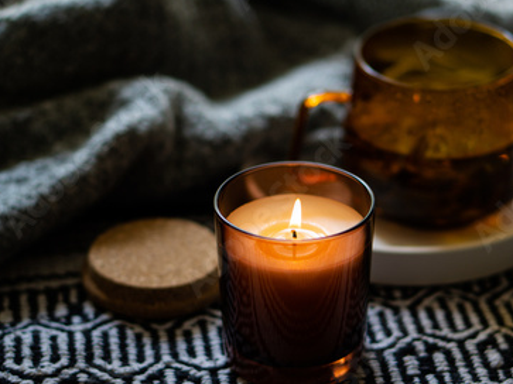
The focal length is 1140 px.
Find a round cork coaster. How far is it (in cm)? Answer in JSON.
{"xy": [153, 268], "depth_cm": 59.9}
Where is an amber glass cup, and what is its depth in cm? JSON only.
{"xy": [435, 120], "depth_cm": 59.3}
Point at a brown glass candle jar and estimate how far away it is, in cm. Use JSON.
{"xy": [294, 273], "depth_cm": 51.3}
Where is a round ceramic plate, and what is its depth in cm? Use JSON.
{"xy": [481, 235], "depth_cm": 61.7}
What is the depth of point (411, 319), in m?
0.591
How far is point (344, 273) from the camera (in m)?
0.520
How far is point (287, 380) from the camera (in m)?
0.540
